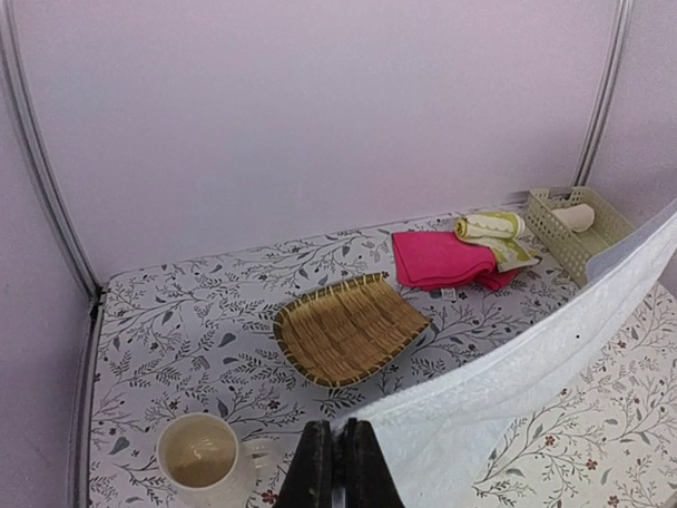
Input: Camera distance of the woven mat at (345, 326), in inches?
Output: About 22.2 in
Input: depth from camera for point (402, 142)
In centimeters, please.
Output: About 67.3 cm
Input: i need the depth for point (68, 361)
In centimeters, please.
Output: About 49.4 cm
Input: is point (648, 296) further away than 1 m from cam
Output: No
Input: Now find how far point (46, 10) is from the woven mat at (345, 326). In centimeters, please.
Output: About 65.2 cm
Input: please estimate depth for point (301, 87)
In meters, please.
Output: About 0.555 m
